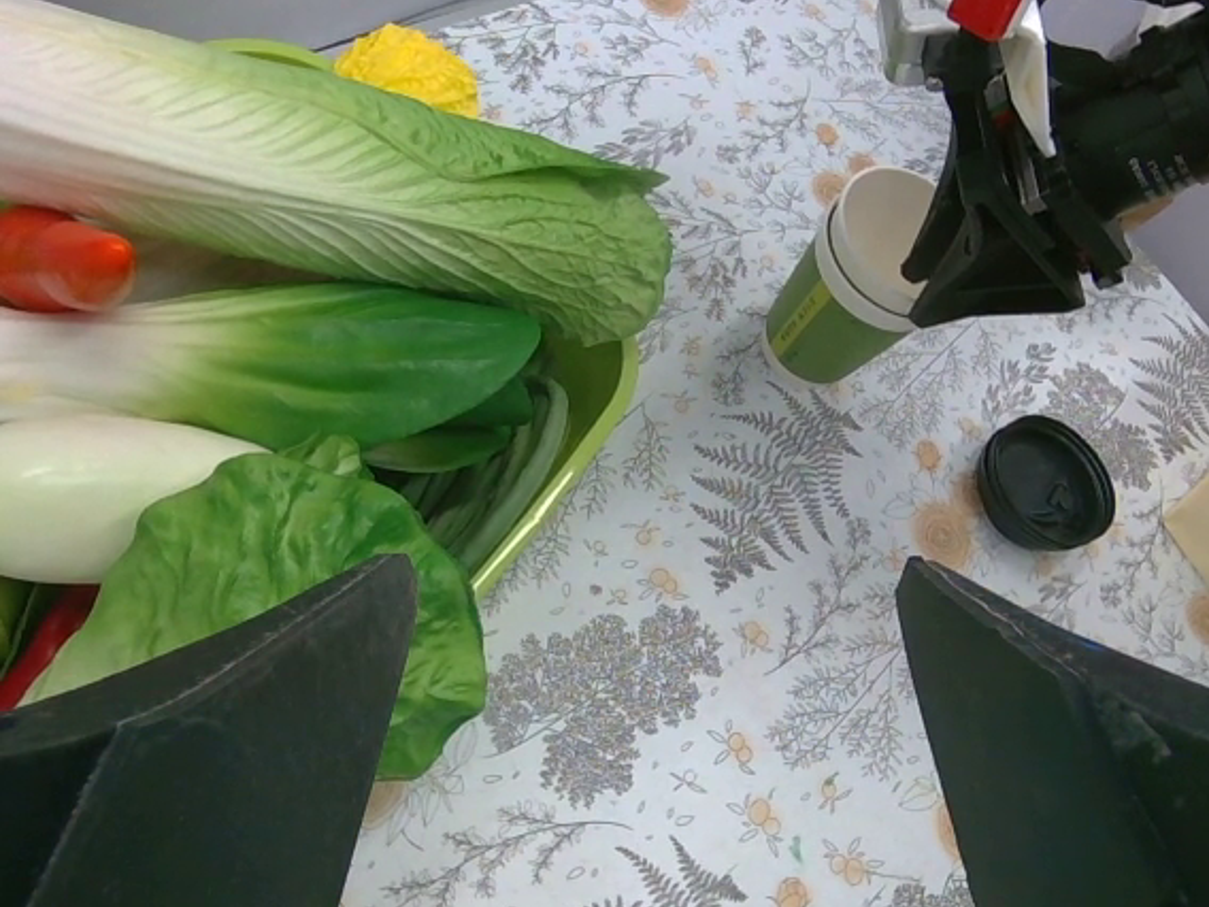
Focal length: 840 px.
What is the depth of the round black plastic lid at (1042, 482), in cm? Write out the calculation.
Actual size ≈ 9.0 cm
Edges: (1013, 425), (1075, 548)
Apparent size = √((1075 − 1013)² + (548 − 425)²) = 138 px
Depth = focal length × actual size ÷ apparent size = 840 × 9.0 ÷ 138 = 54.8 cm
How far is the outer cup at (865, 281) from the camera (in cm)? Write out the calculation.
Actual size ≈ 13.5 cm
Edges: (805, 382), (927, 179)
Apparent size = √((927 − 805)² + (382 − 179)²) = 237 px
Depth = focal length × actual size ÷ apparent size = 840 × 13.5 ÷ 237 = 47.8 cm
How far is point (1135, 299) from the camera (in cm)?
68.6
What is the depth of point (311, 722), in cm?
10.8
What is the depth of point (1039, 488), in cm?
54.9
